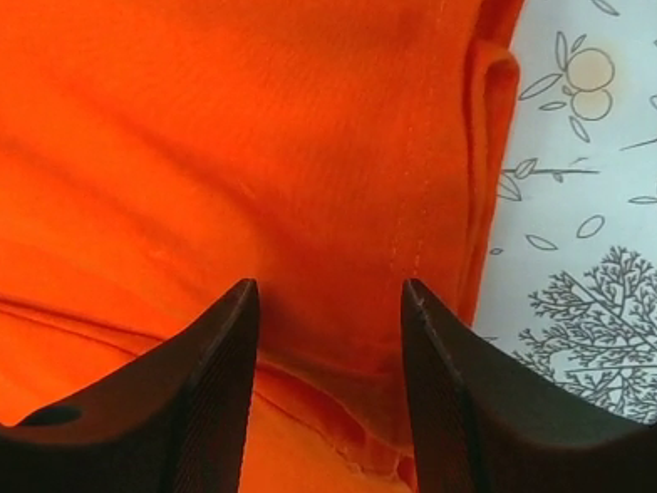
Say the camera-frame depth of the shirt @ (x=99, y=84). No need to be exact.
18 cm
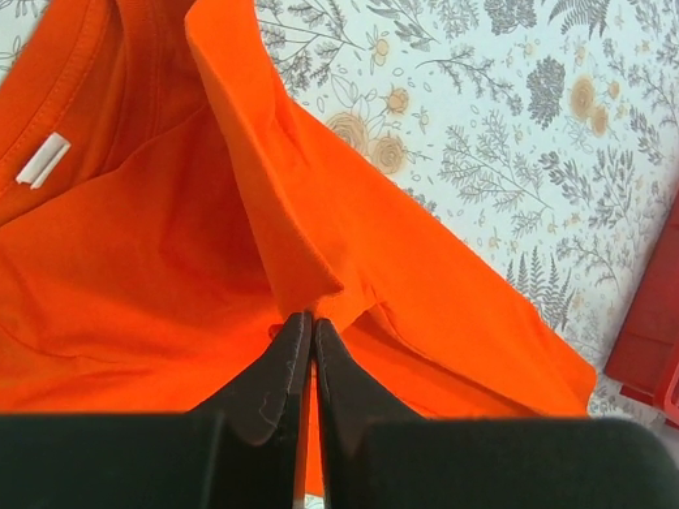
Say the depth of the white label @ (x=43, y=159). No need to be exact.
24 cm
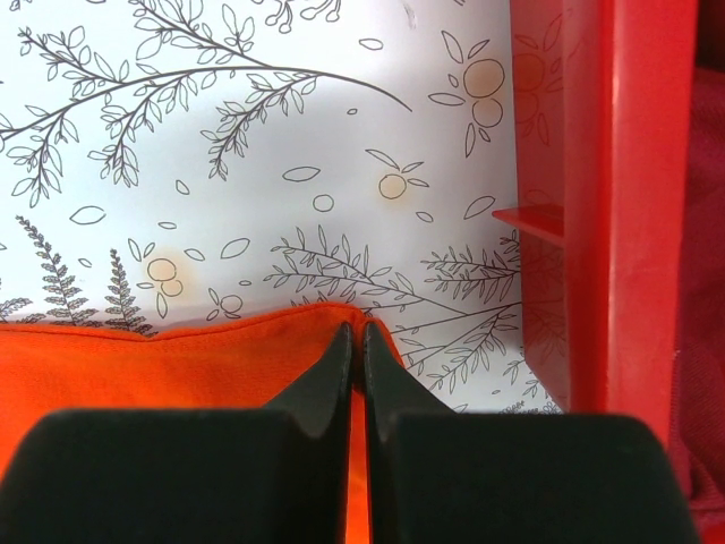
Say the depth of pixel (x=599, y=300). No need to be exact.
7 cm
